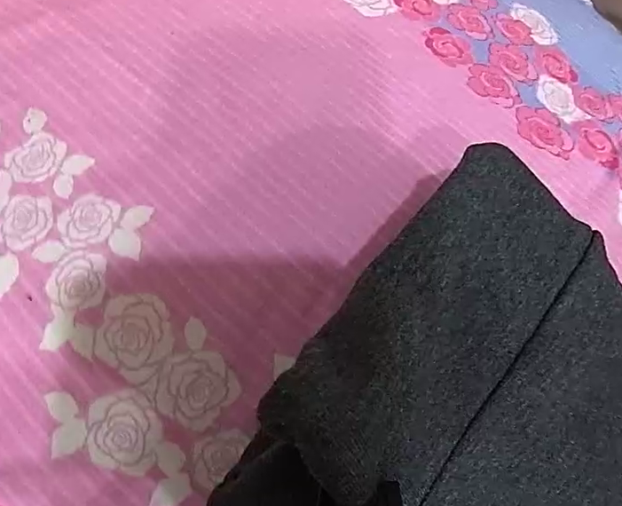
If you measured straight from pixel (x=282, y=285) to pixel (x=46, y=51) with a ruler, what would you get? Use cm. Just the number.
16.5
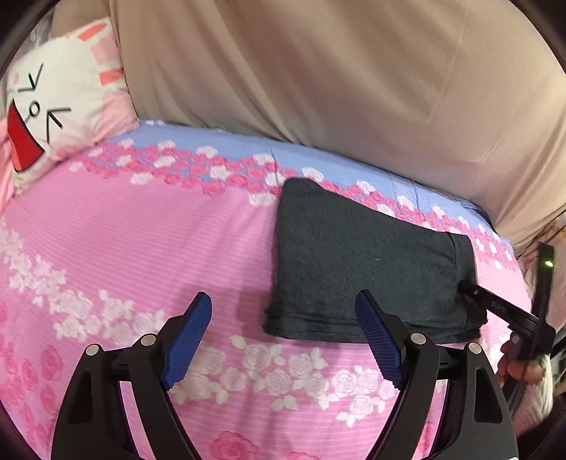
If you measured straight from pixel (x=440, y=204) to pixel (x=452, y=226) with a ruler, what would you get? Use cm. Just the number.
7.0
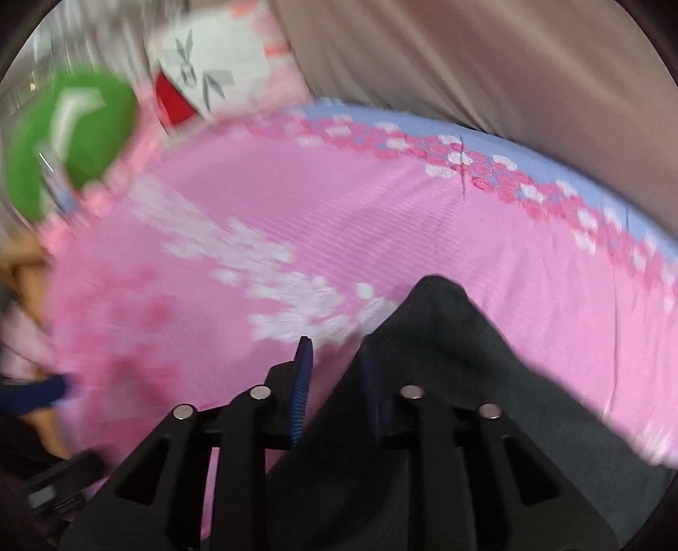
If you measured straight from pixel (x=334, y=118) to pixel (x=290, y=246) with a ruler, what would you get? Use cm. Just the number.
37.1
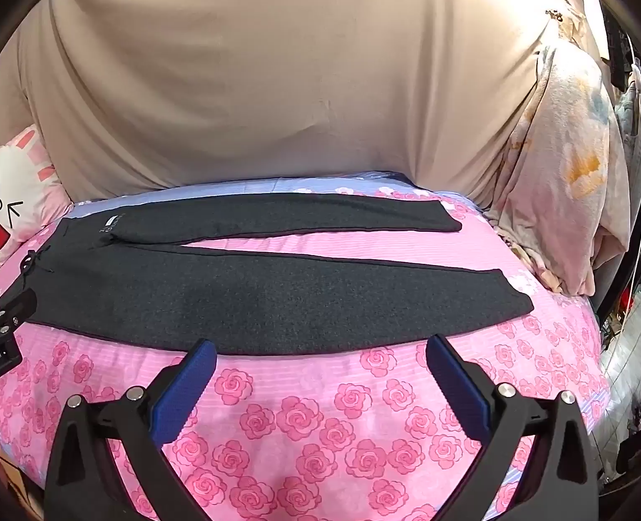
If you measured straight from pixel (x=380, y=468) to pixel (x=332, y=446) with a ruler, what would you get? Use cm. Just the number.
4.9
